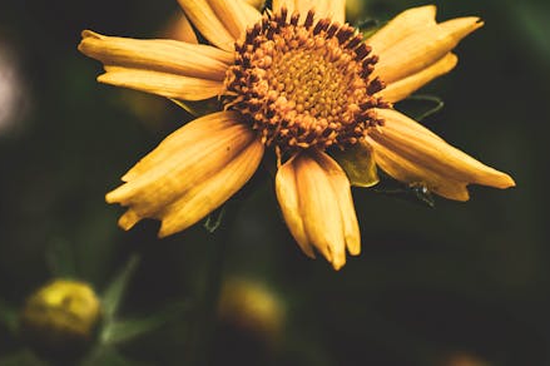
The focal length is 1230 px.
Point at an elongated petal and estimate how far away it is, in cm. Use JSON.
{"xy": [189, 173], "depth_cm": 12.9}
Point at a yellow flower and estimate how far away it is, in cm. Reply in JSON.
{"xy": [286, 98], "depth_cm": 14.2}
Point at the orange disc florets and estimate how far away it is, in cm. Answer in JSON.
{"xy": [303, 83], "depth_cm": 14.7}
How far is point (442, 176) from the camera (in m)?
0.134
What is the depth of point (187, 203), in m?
0.128
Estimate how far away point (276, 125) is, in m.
0.139
